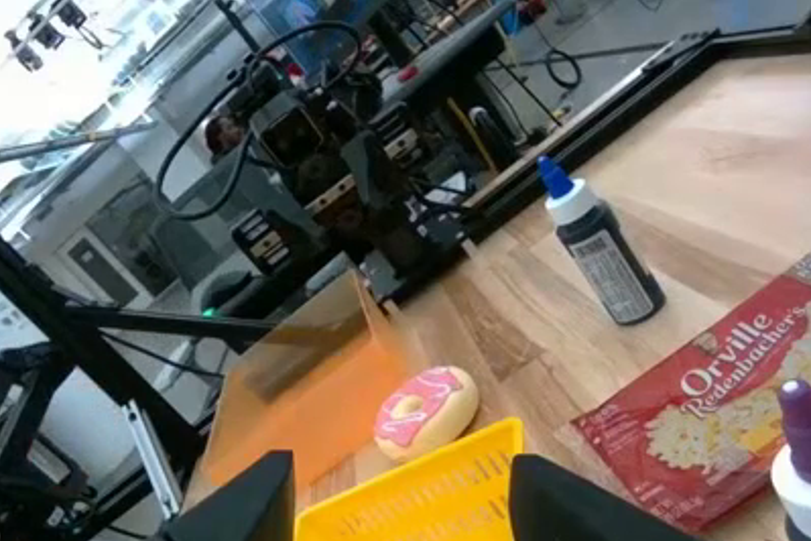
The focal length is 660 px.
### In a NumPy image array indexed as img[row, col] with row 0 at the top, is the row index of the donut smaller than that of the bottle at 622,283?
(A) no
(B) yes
(A) no

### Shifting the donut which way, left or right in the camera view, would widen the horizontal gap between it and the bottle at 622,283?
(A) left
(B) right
(A) left

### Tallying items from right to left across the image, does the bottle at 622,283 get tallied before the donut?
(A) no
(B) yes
(B) yes

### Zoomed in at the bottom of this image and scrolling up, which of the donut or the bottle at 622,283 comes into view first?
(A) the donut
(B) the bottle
(A) the donut

